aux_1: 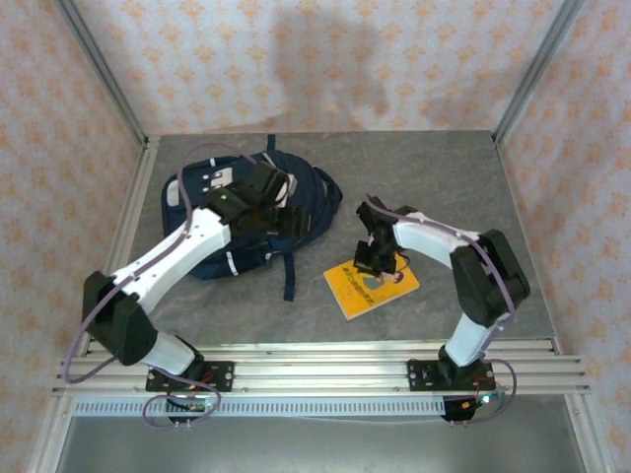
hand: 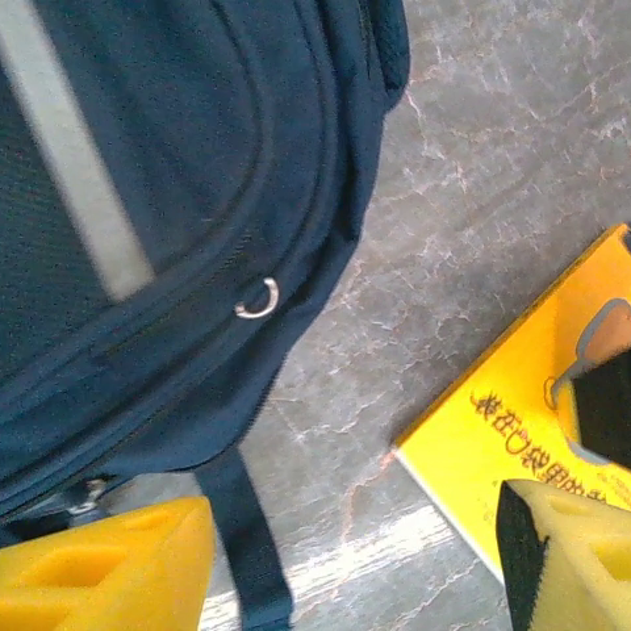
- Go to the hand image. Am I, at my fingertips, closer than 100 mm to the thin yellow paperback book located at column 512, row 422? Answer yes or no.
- No.
